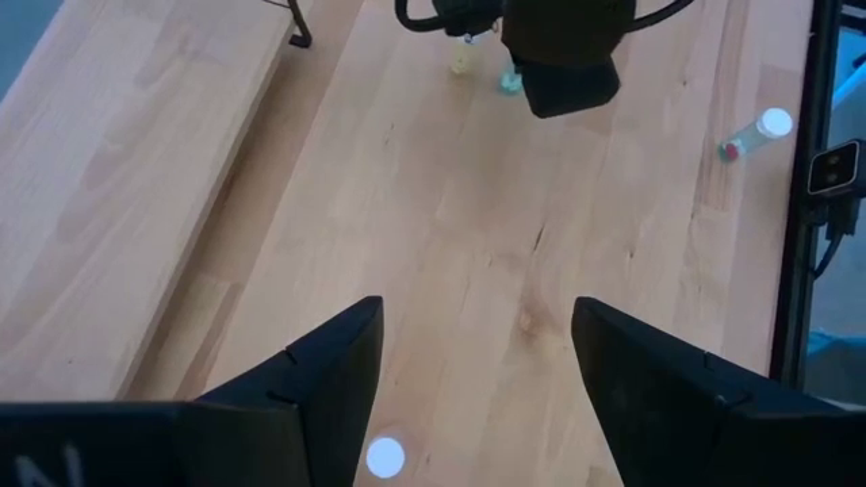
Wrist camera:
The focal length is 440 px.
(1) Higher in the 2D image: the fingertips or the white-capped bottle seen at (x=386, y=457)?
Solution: In the 2D image, the fingertips appear higher than the white-capped bottle seen at (x=386, y=457).
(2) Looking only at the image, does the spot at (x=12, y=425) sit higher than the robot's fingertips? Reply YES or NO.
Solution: NO.
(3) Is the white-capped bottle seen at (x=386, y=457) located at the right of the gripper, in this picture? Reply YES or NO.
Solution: NO
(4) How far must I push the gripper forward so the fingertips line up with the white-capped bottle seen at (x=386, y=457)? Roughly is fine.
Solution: Looking down the gripper's axis, the fingertips are behind the white-capped bottle seen at (x=386, y=457) by 14 cm.
